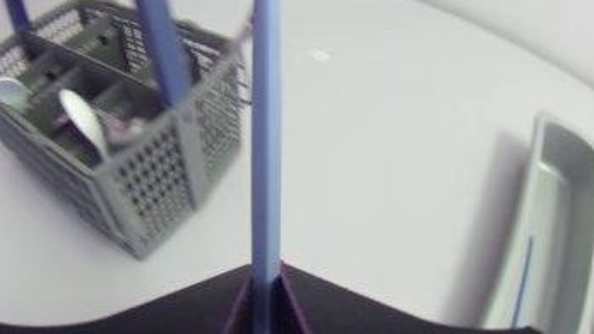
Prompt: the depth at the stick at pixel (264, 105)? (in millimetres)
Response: 97mm.

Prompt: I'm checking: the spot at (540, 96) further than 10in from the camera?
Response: Yes.

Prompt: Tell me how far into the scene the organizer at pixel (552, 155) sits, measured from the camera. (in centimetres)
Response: 36.9cm.

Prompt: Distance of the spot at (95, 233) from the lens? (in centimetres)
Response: 29.8cm.

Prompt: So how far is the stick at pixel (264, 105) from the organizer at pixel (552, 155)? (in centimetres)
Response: 40.0cm.

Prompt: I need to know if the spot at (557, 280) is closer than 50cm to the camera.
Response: Yes.

